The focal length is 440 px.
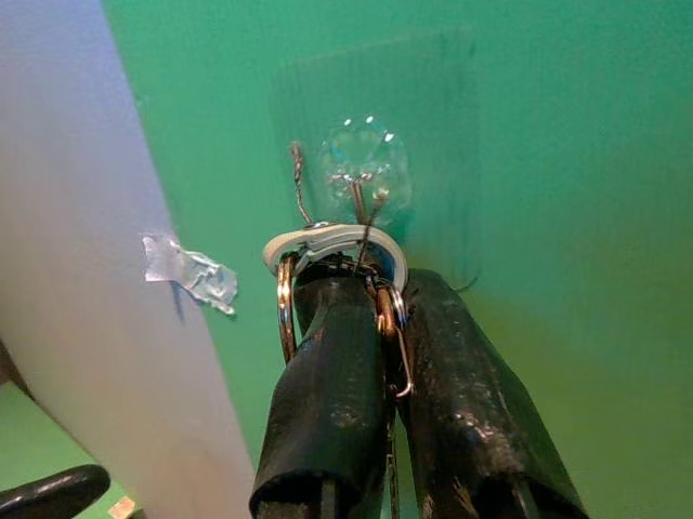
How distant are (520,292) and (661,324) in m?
0.026

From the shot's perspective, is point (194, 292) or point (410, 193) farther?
point (194, 292)

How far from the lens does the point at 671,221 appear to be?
7.5 centimetres

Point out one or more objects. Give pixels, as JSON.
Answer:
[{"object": "clear stick-on hook", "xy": [364, 170]}]

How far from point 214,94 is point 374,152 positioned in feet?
0.177

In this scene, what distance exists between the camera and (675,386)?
0.086m

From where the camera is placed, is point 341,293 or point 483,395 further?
point 341,293

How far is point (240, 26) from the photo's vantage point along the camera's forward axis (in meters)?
0.108

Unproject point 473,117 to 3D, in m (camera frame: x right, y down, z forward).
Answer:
(0.025, -0.027, 0.086)

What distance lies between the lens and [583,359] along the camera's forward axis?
9.3 cm

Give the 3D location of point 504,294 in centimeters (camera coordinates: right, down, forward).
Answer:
(3.4, 0.9, 9.6)

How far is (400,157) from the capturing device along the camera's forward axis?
0.320 ft

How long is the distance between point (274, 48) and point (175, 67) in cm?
4.2

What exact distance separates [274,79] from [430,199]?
4.9 cm

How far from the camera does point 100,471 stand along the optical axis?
0.631 ft

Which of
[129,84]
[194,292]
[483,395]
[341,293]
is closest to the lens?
[483,395]

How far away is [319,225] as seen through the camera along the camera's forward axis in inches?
4.11

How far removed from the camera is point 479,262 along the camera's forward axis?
9.6 centimetres
